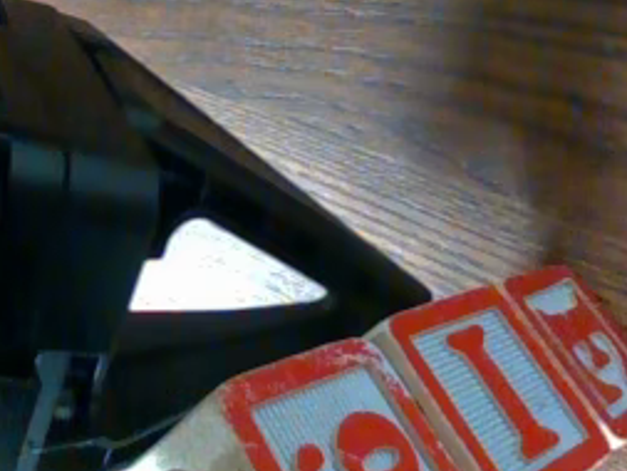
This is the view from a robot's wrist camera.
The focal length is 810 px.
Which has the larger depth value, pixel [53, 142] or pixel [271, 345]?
pixel [271, 345]
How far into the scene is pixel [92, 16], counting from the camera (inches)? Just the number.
9.0
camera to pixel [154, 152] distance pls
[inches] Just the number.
3.9
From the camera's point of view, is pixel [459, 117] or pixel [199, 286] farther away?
pixel [199, 286]
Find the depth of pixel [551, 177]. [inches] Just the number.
6.3
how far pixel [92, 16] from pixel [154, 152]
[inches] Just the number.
5.8
